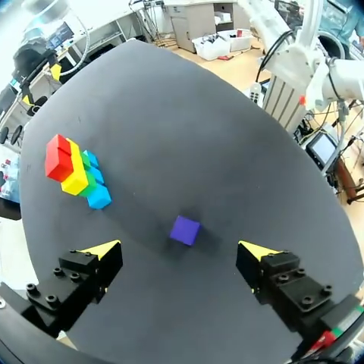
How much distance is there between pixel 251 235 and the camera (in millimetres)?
205

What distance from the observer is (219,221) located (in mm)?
219

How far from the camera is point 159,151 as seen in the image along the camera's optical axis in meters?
0.27

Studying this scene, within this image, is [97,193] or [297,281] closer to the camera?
[297,281]

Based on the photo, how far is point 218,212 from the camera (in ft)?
0.73

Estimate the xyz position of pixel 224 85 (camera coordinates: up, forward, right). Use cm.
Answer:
(21.5, 29.9, 9.6)

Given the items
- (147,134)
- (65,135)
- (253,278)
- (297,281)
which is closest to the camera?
(297,281)

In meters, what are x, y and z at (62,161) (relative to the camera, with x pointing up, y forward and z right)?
(0.028, 0.164, -0.155)

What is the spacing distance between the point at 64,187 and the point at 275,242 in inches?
12.32

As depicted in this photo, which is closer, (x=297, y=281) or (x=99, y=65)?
(x=297, y=281)

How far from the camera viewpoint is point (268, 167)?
9.07 inches

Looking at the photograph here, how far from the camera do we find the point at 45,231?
10.42 inches

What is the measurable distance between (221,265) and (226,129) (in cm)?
22.0

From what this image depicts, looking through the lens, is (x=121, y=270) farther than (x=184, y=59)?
No

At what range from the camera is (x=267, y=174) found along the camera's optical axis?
8.95 inches

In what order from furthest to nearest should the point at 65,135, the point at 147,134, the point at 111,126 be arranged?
1. the point at 65,135
2. the point at 111,126
3. the point at 147,134

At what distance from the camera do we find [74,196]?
0.901 feet

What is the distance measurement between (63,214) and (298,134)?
1195mm

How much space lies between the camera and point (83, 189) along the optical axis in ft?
0.68

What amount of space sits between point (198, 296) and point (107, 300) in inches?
6.41

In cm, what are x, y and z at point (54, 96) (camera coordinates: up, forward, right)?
(38.7, 46.4, -56.3)

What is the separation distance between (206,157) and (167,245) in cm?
14.7

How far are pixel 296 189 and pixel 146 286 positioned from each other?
28.3 cm
